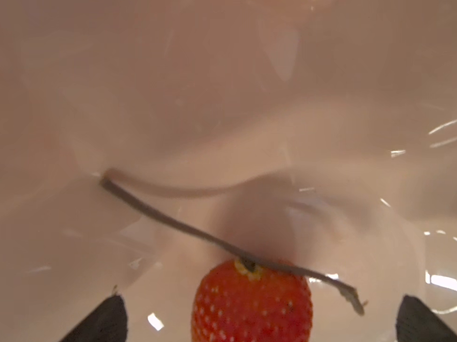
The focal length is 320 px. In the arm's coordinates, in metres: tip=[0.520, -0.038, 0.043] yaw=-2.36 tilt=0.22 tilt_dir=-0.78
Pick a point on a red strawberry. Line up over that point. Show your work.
Red strawberry: pixel (251, 332)
Going straight down, the gripper lands at: (256, 270)
Offset right in the picture ≈ -0.001 m
Offset up in the picture ≈ -0.017 m
Picture right, in the arm's axes = (cos(yaw), sin(yaw)) = (cos(-2.36), sin(-2.36)) = (-0.710, -0.704)
Picture up, in the arm's axes = (-sin(yaw), cos(yaw)) = (0.704, -0.710)
Move = offset right · picture right + offset up · picture up = -0.001 · (-0.710, -0.704) + (-0.017) · (0.704, -0.710) = (-0.011, 0.013) m
New position = tip + move = (0.520, -0.038) + (-0.011, 0.013) = (0.509, -0.025) m
Distance to move = √((-0.011)² + 0.013²) = 0.017 m
Lined up before the move (within 0.02 m)? 0.017 < 0.02, so yes
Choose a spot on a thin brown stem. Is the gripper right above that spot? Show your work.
Thin brown stem: pixel (176, 223)
Going straight down, the gripper lands at: (256, 270)
Offset right in the picture ≈ -0.028 m
Offset up in the picture ≈ 0.015 m
Picture right, in the arm's axes = (cos(yaw), sin(yaw)) = (cos(-2.36), sin(-2.36)) = (-0.710, -0.704)
Picture up, in the arm's axes = (-sin(yaw), cos(yaw)) = (0.704, -0.710)
Move = offset right · picture right + offset up · picture up = -0.028 · (-0.710, -0.704) + 0.015 · (0.704, -0.710) = (0.030, 0.009) m
New position = tip + move = (0.520, -0.038) + (0.030, 0.009) = (0.550, -0.029) m
Distance to move = √(0.030² + 0.009²) = 0.031 m
Lined up (within 0.02 m)? 0.031 ≥ 0.02, so no
